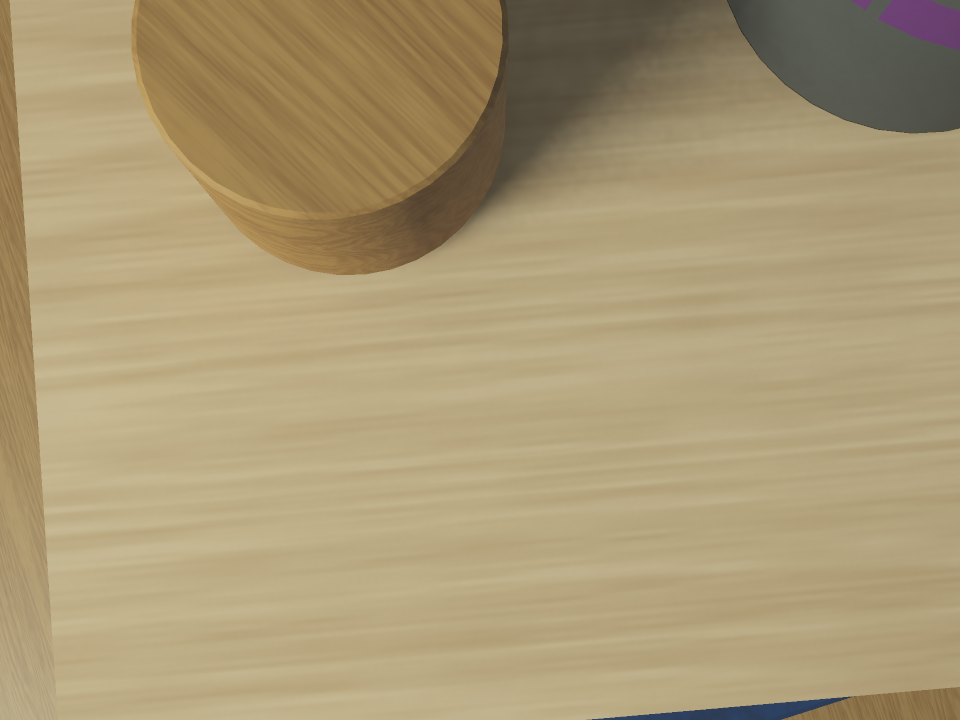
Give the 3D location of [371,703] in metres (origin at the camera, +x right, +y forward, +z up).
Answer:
(-0.018, 0.315, -0.056)

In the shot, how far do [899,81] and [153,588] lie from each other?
144 millimetres

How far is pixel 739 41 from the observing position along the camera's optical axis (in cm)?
32.5

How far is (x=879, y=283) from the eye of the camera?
321mm

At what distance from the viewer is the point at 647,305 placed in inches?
12.63

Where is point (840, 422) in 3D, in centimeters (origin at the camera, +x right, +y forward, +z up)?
(6.0, 31.9, -1.0)

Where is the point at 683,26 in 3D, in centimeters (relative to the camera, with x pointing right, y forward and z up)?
(3.4, 32.5, 5.6)

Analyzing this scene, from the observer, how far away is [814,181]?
1.058 feet

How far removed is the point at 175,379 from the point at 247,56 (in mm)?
74

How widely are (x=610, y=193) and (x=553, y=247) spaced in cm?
1.3

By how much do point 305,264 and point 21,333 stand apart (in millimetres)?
1270

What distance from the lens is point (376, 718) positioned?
1.034 ft

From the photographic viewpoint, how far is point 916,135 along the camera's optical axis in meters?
0.323

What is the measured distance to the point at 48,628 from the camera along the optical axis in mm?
1517

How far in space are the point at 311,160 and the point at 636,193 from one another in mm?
77

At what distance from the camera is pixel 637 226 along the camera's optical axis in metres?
0.322

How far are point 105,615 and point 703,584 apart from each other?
0.322 ft

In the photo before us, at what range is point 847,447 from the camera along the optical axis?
0.319 m
